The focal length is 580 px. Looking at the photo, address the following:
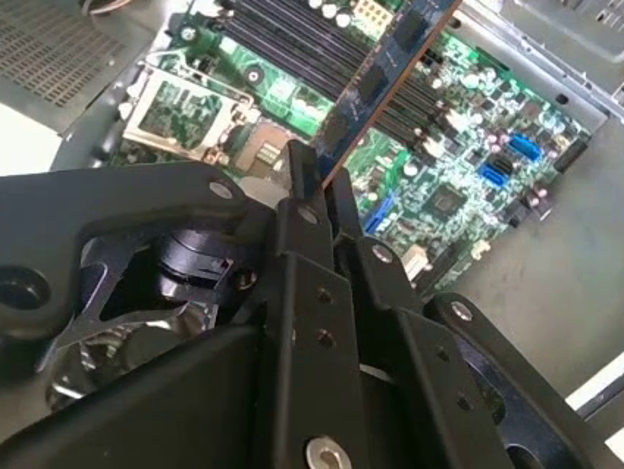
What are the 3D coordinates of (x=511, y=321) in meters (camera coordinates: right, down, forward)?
(0.119, 0.051, 0.354)

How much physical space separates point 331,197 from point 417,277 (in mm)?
271

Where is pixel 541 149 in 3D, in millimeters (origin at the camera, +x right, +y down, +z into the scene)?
(141, -53, 360)

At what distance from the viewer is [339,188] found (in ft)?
0.473

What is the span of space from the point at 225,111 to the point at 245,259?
241mm

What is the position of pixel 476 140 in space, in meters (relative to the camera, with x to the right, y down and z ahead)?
(0.101, -0.058, 0.357)

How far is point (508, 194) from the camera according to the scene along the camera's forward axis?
37.8 cm

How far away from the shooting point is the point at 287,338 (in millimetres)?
80

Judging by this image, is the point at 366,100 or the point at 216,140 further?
the point at 216,140

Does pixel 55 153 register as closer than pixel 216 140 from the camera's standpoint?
Yes

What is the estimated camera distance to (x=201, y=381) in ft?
0.246

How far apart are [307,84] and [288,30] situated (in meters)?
0.033

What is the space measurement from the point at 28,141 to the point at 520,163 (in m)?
0.284

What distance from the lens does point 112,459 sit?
6.0 cm

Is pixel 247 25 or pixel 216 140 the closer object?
pixel 247 25

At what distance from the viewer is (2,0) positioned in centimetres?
25.3

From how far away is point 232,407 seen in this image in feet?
0.243

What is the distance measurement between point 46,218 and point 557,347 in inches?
11.62

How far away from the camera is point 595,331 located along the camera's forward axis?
0.975 ft

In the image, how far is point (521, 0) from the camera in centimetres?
30.5

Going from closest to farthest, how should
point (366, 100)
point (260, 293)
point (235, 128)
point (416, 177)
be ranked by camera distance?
point (260, 293), point (366, 100), point (235, 128), point (416, 177)

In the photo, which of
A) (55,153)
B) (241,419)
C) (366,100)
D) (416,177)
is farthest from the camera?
(416,177)

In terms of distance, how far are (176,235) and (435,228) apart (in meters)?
0.308
